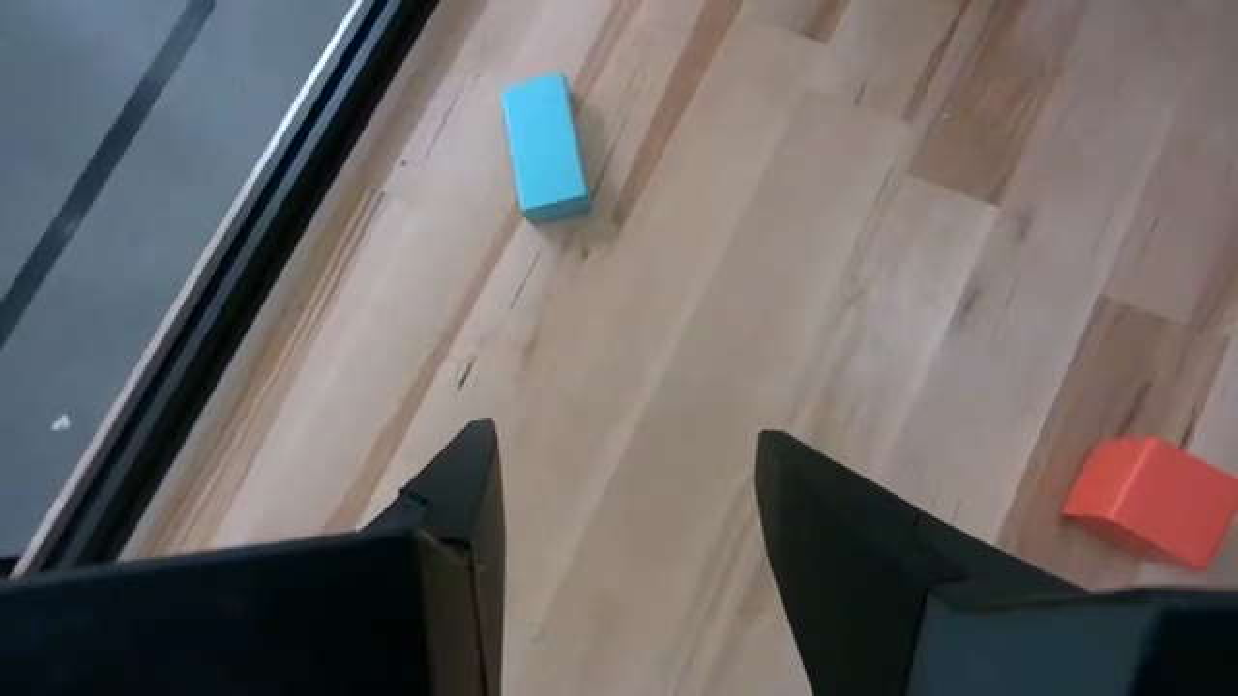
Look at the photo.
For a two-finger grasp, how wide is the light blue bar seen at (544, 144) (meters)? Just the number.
0.029
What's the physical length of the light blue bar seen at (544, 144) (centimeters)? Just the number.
6.4
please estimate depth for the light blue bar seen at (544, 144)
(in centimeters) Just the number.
26.4
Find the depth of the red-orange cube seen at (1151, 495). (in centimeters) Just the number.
18.7
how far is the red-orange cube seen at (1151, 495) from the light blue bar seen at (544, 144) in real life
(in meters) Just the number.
0.246
